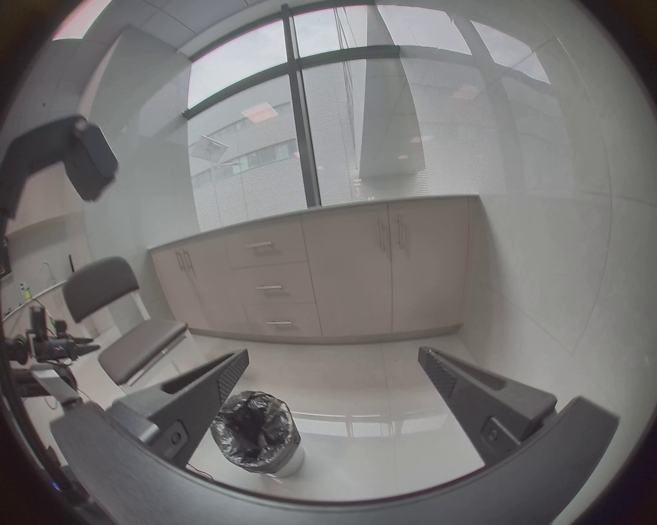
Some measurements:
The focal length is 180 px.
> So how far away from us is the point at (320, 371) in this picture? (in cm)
Somewhere near 83.6 cm.
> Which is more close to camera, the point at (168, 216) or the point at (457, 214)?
The point at (457, 214) is closer to the camera.
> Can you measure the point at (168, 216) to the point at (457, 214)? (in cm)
I'd say 197.8 cm.
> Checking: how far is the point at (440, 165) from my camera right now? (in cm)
87.2 cm or so.
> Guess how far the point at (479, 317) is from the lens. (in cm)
Its depth is about 66.8 cm.
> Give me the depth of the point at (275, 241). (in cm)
Roughly 81.3 cm.
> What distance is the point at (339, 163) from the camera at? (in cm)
Maybe 113.0 cm.
